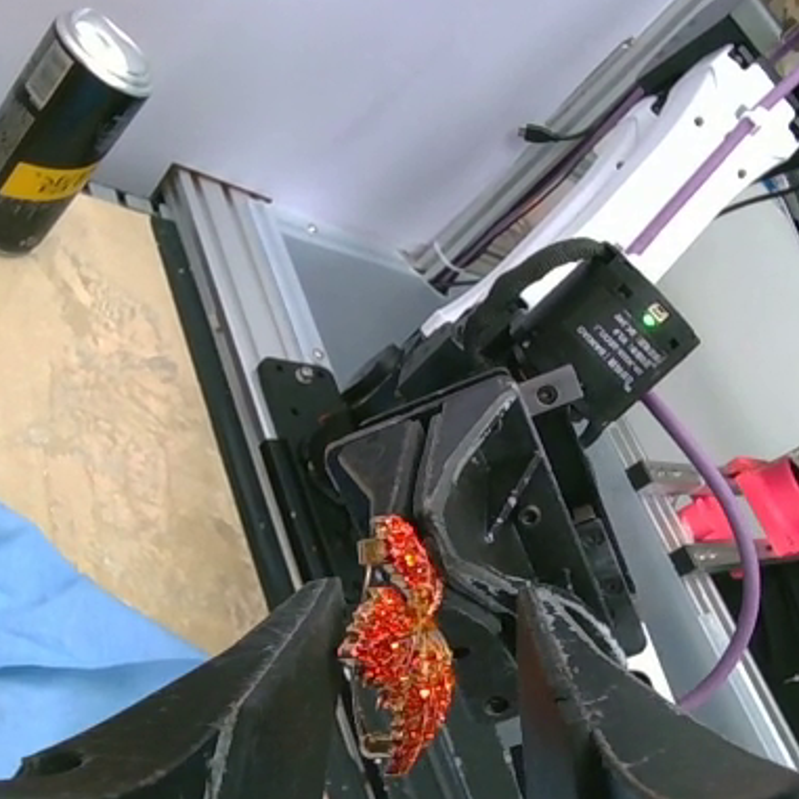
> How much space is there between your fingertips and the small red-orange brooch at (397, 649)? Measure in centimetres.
1.1 cm
